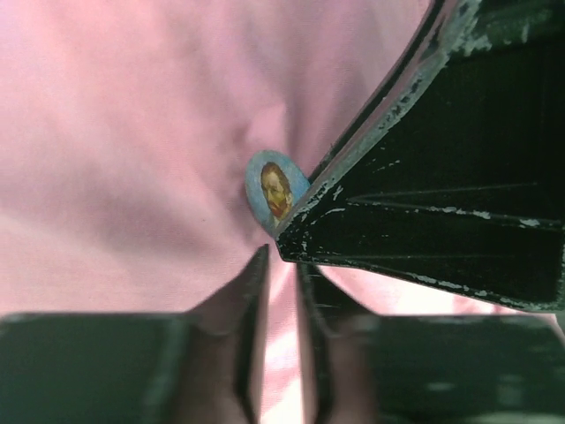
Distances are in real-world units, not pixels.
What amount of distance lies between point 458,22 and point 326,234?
0.216 feet

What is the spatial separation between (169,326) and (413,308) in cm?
17.8

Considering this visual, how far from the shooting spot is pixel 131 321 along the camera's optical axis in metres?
0.034

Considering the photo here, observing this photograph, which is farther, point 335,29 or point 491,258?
point 335,29

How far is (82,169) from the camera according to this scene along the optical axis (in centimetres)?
14.1

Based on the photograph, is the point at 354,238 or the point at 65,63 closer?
the point at 354,238

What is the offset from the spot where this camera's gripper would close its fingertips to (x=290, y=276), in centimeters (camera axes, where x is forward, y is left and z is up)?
(2.1, -0.4, -1.3)

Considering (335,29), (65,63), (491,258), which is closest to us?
(491,258)

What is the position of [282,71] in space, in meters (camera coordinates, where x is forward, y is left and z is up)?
(0.154, 0.001, 0.064)

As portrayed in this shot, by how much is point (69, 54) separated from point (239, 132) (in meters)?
0.072

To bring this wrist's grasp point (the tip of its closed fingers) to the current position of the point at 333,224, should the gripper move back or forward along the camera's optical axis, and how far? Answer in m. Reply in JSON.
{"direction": "back", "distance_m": 0.043}

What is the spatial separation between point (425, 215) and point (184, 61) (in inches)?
4.52

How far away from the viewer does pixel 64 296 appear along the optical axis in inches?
5.77

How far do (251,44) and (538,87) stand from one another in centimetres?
11.5

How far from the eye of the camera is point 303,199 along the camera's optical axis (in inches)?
4.29

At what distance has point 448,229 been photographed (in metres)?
0.094

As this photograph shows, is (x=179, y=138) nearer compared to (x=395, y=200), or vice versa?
(x=395, y=200)

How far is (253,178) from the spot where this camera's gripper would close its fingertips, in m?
0.035

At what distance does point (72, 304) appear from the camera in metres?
0.148

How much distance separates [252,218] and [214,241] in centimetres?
2.1

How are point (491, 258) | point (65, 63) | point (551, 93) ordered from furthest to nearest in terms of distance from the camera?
point (65, 63) > point (491, 258) > point (551, 93)

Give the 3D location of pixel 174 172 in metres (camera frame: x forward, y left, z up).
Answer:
(0.149, 0.048, 0.018)

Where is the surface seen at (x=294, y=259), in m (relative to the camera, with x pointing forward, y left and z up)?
(0.121, -0.003, -0.016)

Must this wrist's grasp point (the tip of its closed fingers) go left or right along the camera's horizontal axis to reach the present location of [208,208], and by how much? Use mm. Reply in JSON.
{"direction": "left", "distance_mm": 33}

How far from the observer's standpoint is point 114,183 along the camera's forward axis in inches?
5.68

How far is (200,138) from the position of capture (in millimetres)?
150

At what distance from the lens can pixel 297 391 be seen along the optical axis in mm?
179
